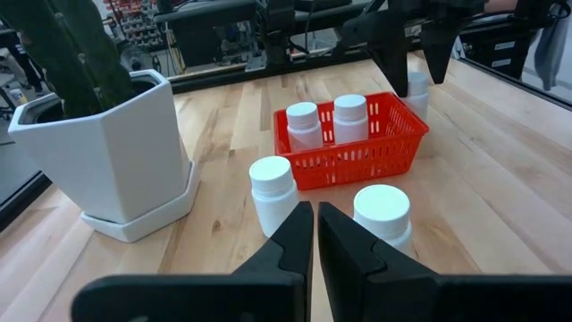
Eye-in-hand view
For the white angular ceramic pot @ (110,155) to get to the red basket @ (331,165), it must be dragged across the image to the right.
Since the cap @ (382,204) won't move, the white angular ceramic pot @ (110,155) must go to the right in the image to meet it.
Toward the white angular ceramic pot @ (110,155), the cap @ (382,204) must move in the image in this vertical direction: up.
Pushing the cap @ (382,204) to the red basket @ (331,165) moves it, in depth from the camera, farther
